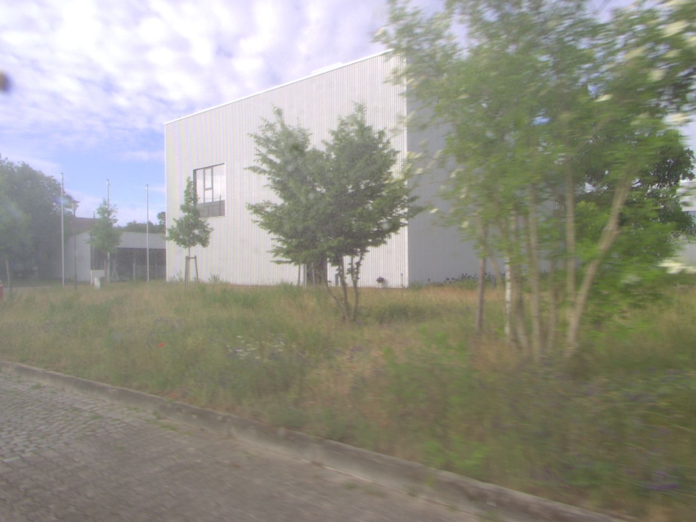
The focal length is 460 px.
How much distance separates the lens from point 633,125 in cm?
373

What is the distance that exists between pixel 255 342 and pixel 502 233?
343cm

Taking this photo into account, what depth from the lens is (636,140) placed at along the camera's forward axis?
358 centimetres

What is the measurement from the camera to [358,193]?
934 cm

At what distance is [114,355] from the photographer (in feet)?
21.7

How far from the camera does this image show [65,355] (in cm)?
735

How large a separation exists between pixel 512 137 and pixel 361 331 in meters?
4.46

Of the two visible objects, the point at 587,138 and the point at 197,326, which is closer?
the point at 587,138

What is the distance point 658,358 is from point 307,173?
6.56 m

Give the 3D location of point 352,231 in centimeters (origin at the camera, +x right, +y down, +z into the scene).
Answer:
(9, -57, 921)

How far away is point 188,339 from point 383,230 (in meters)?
4.19

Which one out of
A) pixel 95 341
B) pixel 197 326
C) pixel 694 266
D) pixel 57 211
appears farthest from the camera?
pixel 57 211

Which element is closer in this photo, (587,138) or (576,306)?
(576,306)

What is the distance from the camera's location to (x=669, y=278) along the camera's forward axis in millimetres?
3358

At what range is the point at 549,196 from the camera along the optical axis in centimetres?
427

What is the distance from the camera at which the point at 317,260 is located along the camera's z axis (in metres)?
8.41

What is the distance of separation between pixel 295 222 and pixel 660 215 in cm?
658

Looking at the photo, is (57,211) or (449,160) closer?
(449,160)

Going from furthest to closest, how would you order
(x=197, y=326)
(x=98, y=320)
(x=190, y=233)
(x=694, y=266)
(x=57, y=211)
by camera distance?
(x=57, y=211)
(x=190, y=233)
(x=98, y=320)
(x=197, y=326)
(x=694, y=266)

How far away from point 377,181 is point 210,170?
34963mm

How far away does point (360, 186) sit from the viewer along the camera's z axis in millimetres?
8999

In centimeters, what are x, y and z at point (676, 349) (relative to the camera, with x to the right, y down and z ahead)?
(363, 94, 508)

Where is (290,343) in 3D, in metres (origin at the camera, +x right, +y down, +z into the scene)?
(-0.79, 1.09, 6.33)
